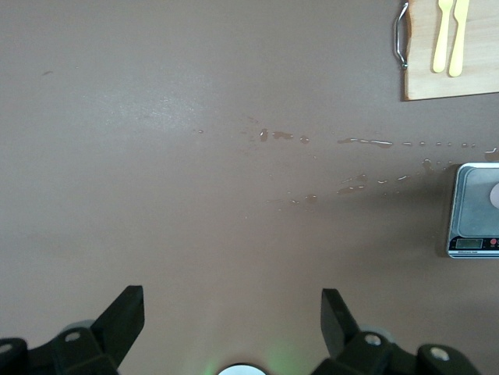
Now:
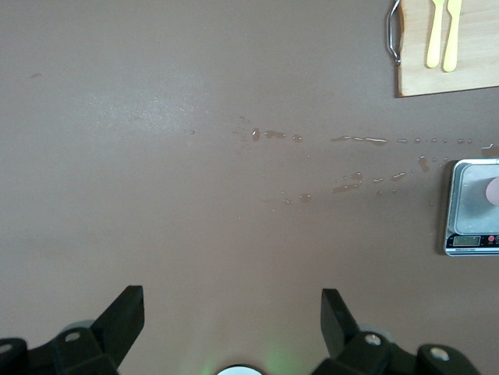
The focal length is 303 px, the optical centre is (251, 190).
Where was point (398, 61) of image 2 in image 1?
[405, 65]
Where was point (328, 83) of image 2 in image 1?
[336, 86]
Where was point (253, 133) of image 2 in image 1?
[261, 133]
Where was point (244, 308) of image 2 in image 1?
[248, 307]
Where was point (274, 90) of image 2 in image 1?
[282, 91]
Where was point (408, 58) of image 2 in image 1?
[414, 63]
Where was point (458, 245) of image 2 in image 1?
[460, 248]
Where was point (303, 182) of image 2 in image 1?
[309, 183]
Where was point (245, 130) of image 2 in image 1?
[253, 130]
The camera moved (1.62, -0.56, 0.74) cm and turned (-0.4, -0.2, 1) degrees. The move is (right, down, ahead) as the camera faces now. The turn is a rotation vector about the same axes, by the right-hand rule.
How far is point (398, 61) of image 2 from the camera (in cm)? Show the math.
Same point in image 1: (405, 65)
Lens distortion: small
With the camera's turn undone = (405, 65) rotated by (0.4, 0.2, -1) degrees = (405, 60)
Disparity in x = 405 − 398 = 7 px, too small to triangulate
Depth ≈ 56.0 cm
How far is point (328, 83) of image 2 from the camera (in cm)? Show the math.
Same point in image 1: (336, 86)
Lens distortion: small
With the camera's turn undone = (336, 86) rotated by (0.4, 0.2, -1) degrees = (335, 82)
Disparity in x = 335 − 328 = 7 px, too small to triangulate
Depth ≈ 57.9 cm
